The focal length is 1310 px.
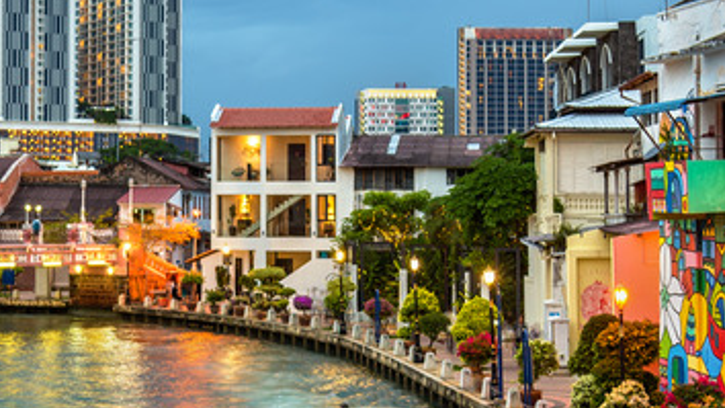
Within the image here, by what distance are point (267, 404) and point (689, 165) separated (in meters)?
19.6

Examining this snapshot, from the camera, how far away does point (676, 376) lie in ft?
118

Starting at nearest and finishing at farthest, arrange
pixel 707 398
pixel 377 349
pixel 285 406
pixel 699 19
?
pixel 707 398 → pixel 699 19 → pixel 285 406 → pixel 377 349

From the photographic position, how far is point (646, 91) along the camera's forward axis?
4650 centimetres

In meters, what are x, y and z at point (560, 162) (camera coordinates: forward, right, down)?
(51.59, 7.54, -1.58)

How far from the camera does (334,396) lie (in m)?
49.0

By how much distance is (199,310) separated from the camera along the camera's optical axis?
78.4m

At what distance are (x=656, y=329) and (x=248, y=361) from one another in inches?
994

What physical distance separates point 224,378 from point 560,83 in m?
25.8

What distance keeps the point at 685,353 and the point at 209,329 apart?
43.9 m

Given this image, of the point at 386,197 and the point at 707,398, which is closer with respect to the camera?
the point at 707,398

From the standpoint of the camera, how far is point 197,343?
222ft

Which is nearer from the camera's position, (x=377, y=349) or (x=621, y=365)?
(x=621, y=365)

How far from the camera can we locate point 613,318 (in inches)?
1605

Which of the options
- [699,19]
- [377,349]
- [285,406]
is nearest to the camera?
[699,19]

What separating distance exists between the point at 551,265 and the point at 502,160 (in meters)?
5.61

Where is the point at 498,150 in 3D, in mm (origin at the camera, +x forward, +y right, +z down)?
(58570, 5920, -2343)

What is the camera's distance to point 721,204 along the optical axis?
31.6m

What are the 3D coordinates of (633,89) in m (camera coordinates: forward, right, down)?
(46.46, 9.29, -3.96)

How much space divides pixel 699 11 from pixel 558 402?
489 inches

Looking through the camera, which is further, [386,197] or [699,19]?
[386,197]

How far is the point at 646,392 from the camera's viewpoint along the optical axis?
105 ft

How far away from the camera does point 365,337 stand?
204 feet
